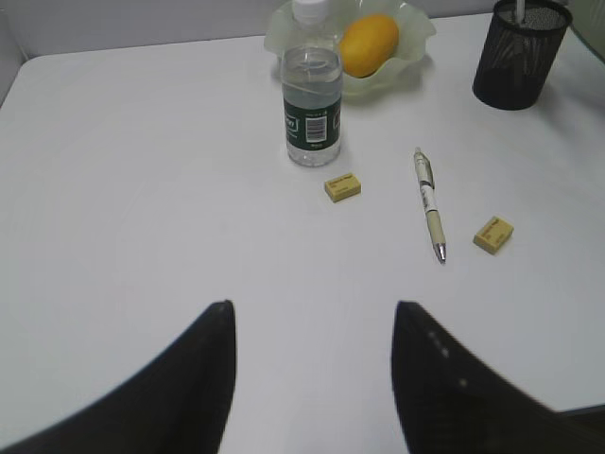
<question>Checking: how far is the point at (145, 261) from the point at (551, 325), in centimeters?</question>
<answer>Just about 34.7 centimeters.</answer>
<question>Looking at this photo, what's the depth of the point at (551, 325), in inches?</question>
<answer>Somewhere near 14.6 inches.</answer>
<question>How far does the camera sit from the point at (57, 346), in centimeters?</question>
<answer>I'd estimate 37.0 centimeters.</answer>
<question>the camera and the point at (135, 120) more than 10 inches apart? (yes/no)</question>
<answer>yes</answer>
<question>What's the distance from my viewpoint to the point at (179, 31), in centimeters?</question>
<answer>Close to 67.5 centimeters.</answer>
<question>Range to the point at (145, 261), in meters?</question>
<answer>I'd estimate 0.423 meters.</answer>
